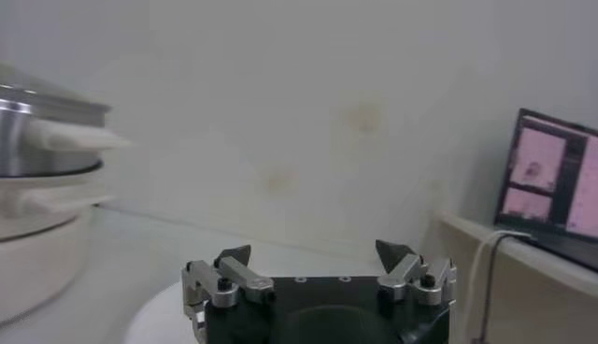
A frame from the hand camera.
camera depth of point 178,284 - 39.6 centimetres
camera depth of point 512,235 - 54.9 centimetres
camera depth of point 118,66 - 64.4 centimetres
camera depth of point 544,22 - 71.2 centimetres
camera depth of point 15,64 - 61.6 centimetres
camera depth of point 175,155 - 66.2 centimetres
